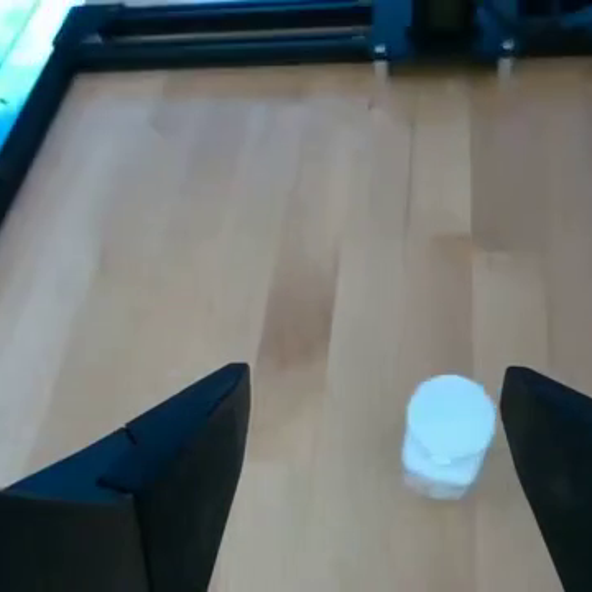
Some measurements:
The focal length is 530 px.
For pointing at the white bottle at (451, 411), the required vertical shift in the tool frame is down.
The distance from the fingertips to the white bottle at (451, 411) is 14 centimeters.
